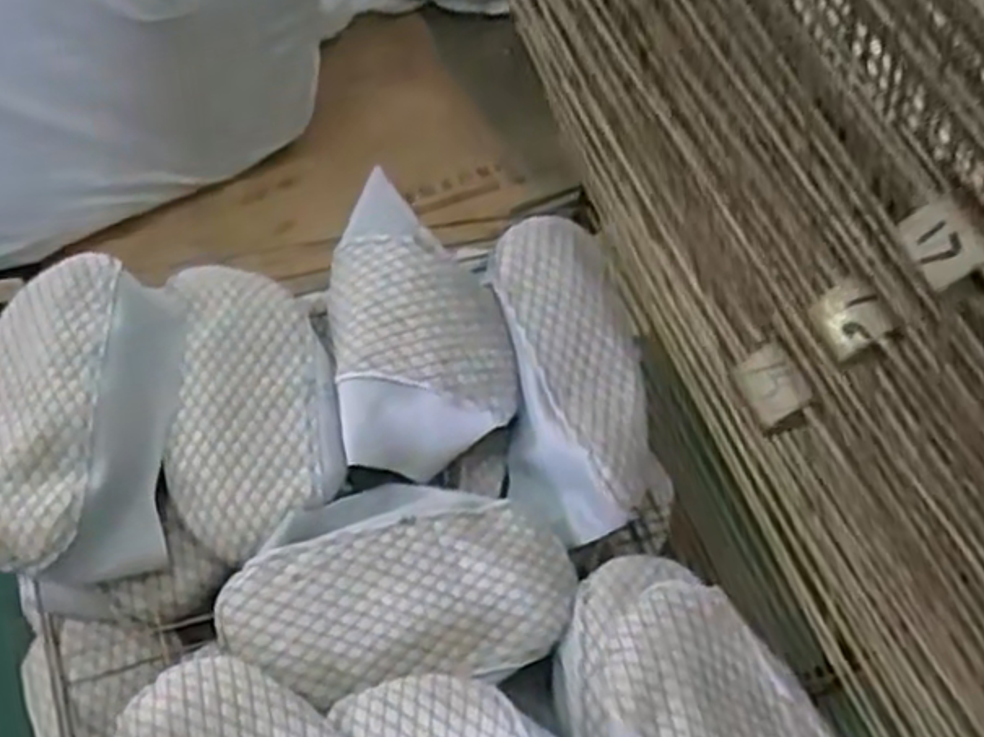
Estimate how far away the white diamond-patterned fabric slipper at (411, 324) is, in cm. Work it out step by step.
Edges: (381, 167), (419, 482)
Physical size across the view ≈ 30.5 cm
Size in the image = √((419 - 381)² + (482 - 167)²) = 317 px
Focal length ≈ 1080 px
Depth = focal length × physical size / size in the image = 1080 × 30.5 / 317 = 103.9 cm
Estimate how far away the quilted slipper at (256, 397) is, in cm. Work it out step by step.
Edges: (236, 268), (235, 567)
Physical size across the view ≈ 27.9 cm
Size in the image = √((236 - 235)² + (567 - 268)²) = 299 px
Depth = focal length × physical size / size in the image = 1080 × 27.9 / 299 = 100.8 cm
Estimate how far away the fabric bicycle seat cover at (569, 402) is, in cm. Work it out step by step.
Edges: (557, 216), (585, 545)
Physical size across the view ≈ 32.6 cm
Size in the image = √((585 - 557)² + (545 - 216)²) = 330 px
Depth = focal length × physical size / size in the image = 1080 × 32.6 / 330 = 106.7 cm
